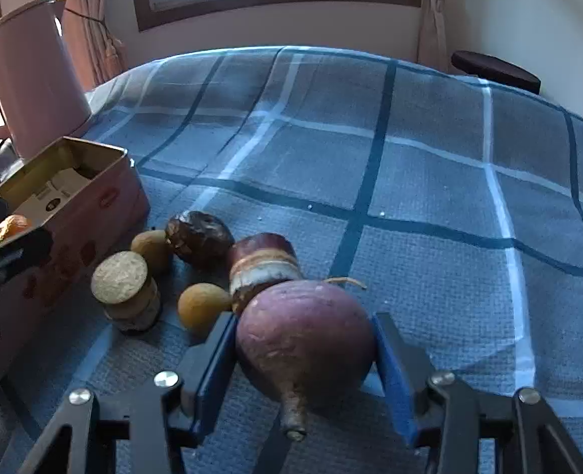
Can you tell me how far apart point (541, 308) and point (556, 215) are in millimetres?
114

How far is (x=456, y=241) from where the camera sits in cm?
17.2

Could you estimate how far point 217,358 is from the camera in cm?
8.9

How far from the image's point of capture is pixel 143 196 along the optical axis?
20.6cm

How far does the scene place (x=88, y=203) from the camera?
0.165m

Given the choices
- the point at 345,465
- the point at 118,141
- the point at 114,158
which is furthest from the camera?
the point at 118,141

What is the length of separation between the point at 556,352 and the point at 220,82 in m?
0.395

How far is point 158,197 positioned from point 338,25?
1651 mm

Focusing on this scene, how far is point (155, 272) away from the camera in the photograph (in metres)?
0.162

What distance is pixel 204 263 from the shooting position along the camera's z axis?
15.8cm

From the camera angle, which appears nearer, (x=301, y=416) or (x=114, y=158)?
(x=301, y=416)

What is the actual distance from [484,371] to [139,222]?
23.3 cm

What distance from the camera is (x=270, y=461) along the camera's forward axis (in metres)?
0.099

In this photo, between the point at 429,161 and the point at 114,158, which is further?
the point at 429,161

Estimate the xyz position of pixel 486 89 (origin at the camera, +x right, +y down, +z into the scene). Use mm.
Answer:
(199, -153, 242)

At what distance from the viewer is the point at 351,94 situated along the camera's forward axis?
0.919ft

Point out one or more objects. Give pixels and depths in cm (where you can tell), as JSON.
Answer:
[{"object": "dark wrinkled fruit", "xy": [197, 239], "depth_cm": 15.3}, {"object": "blue checked cloth", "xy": [413, 178], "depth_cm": 22.0}, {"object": "round purple root", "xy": [306, 344], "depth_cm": 9.1}, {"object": "pink kettle", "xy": [31, 78]}, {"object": "cut stump", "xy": [125, 284], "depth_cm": 13.2}]

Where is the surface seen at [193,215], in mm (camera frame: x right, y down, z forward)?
(-55, -12, 164)
